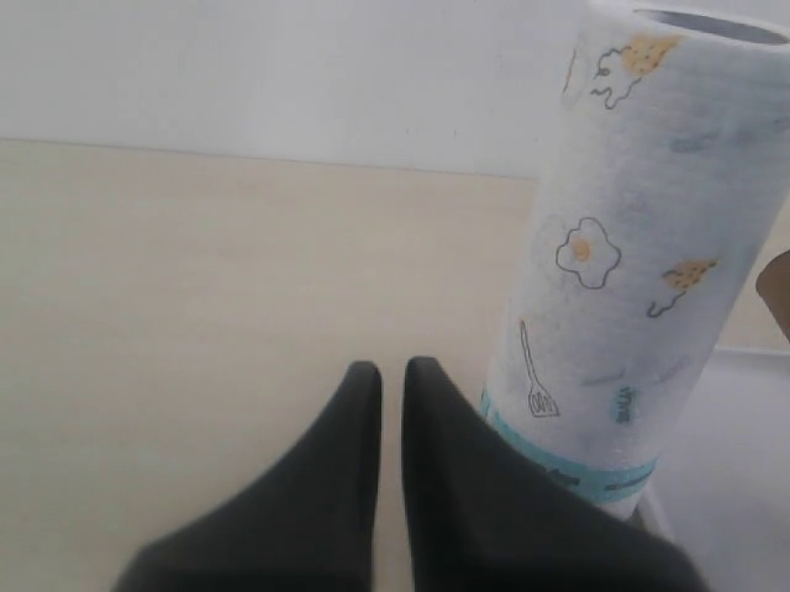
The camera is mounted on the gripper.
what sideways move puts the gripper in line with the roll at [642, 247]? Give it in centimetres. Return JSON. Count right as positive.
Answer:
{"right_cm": 7.9}
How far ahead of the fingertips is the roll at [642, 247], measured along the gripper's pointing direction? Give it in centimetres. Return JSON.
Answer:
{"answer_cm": 8.6}
